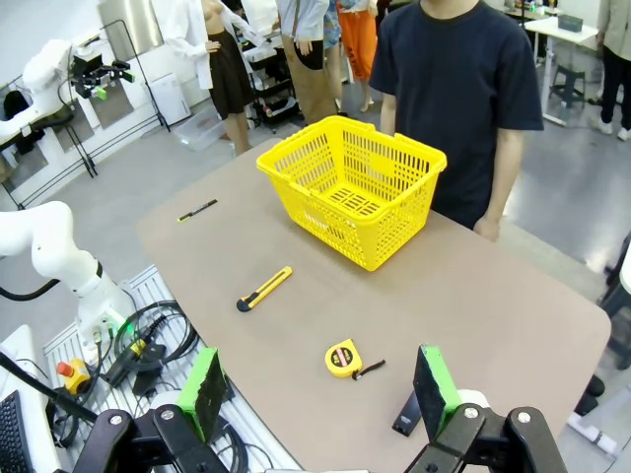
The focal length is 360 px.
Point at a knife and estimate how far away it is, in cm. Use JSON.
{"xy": [263, 289], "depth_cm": 75.6}
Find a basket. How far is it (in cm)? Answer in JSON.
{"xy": [351, 187], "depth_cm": 93.8}
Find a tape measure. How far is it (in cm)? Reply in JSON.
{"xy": [345, 358], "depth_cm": 60.0}
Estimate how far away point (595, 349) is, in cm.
50.9
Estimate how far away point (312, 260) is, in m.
0.801
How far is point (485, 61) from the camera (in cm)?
63.6
